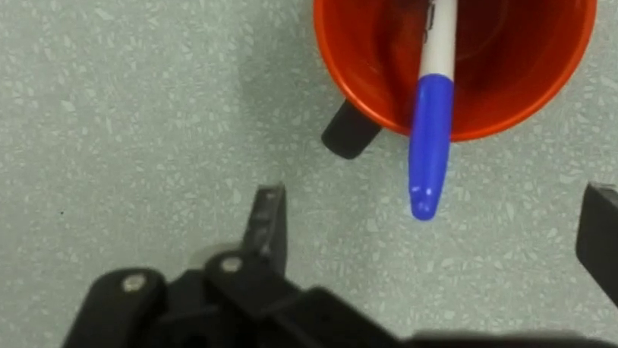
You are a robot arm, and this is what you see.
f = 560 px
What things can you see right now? I can see a white marker with a blue cap, an orange-red cup or bowl, a dark object partly under it, a speckled grey surface and parts of my black gripper.
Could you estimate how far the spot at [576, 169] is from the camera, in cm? About 26.6 cm
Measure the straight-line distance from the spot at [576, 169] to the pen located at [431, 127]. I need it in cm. About 12.9 cm
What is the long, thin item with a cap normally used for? Writing or drawing
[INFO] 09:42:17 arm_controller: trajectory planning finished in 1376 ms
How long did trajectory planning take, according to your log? The log says trajectory planning took 1376 ms.
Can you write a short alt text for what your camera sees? A blue-capped marker rests in a round orange-red container on a speckled grey surface, with black gripper fingers at the edges.
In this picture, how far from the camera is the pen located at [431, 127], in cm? About 17.5 cm
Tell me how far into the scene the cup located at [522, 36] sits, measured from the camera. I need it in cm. About 21.7 cm
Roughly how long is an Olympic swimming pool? 50 metres
